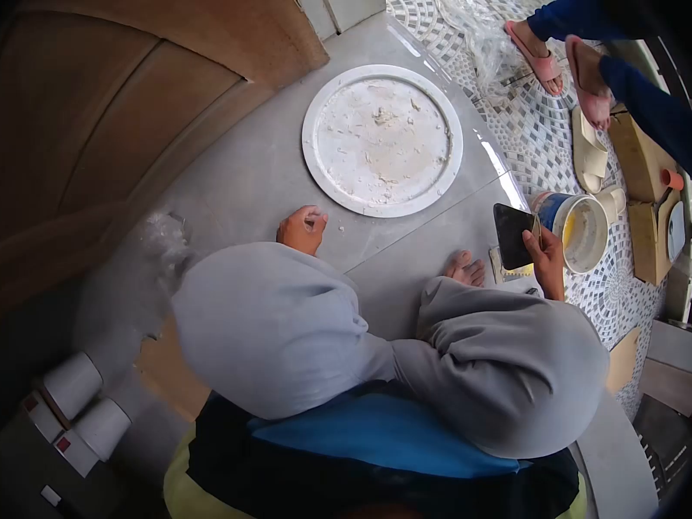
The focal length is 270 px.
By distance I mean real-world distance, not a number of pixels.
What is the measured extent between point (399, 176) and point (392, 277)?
8.05 inches

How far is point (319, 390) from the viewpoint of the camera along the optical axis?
210 millimetres

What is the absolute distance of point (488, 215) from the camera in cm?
47.2

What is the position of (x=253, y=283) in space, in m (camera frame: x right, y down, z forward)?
(-0.057, 0.014, 0.158)

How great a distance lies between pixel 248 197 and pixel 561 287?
62.5cm

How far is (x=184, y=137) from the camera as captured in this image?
1.305 ft

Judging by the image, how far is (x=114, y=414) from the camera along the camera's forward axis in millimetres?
1101

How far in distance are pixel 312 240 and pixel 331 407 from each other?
0.294 m

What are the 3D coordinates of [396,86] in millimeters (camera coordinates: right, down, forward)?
(100, -323, 416)

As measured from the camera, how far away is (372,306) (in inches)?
22.02

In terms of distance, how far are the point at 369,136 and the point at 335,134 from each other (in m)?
0.063

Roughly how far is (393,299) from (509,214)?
0.292m

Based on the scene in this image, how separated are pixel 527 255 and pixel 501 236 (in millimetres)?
60

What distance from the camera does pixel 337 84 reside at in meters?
0.420

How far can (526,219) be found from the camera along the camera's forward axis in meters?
0.366

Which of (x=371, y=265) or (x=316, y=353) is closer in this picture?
(x=316, y=353)

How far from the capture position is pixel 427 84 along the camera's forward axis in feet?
1.307

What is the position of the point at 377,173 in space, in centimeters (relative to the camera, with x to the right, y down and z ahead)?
(6.1, -16.1, 48.0)

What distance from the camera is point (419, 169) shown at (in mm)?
468
